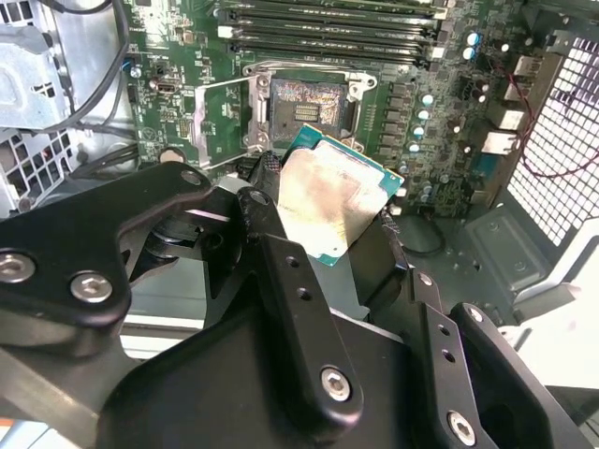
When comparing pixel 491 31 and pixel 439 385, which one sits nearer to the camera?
pixel 439 385

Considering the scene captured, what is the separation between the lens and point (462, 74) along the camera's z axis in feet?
0.919

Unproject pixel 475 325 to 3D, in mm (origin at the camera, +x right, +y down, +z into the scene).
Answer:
(49, 29, 102)

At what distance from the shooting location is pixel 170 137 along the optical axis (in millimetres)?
315

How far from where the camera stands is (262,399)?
63 mm

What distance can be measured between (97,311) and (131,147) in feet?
1.013

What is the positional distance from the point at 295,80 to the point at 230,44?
0.175 ft

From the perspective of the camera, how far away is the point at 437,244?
321mm

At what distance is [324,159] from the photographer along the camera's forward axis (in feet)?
0.439

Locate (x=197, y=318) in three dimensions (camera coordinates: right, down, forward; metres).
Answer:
(-0.061, 0.059, 0.227)

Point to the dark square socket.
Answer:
(314, 104)

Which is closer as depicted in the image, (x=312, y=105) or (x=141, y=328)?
(x=141, y=328)

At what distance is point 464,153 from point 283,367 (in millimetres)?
303

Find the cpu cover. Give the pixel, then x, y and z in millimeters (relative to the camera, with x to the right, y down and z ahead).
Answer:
[220, 116], at (-63, -87, 304)

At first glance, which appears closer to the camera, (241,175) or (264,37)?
(264,37)

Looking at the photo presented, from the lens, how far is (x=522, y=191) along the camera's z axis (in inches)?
10.84

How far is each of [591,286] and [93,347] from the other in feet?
0.871

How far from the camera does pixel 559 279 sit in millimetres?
221

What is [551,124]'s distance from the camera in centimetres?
24.7
